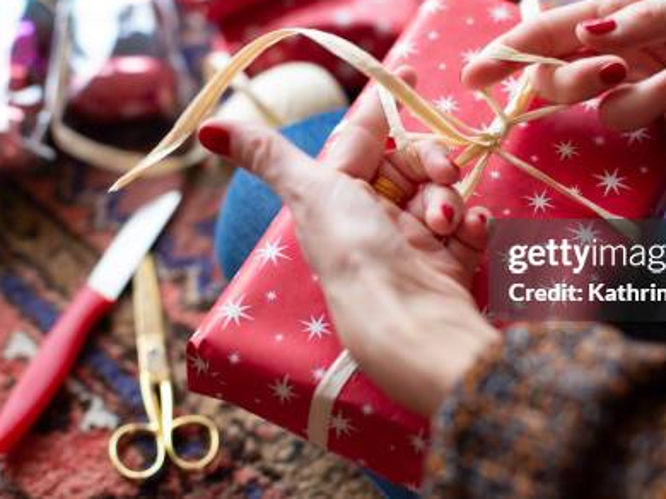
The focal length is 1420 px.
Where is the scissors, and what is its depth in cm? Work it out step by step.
Pixel: (157, 390)
Endpoints: (146, 257), (161, 469)
Size in pixels = sqrt((161 - 146)^2 + (469 - 257)^2) = 213 px
Physical size: about 12.0 cm
Depth = focal length * physical size / size in pixels = 1420 * 12.0 / 213 = 80.0 cm
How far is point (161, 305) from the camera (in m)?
0.85
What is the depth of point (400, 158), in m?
0.65
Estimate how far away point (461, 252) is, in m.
0.64
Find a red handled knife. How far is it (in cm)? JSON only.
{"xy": [81, 322], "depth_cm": 82.2}
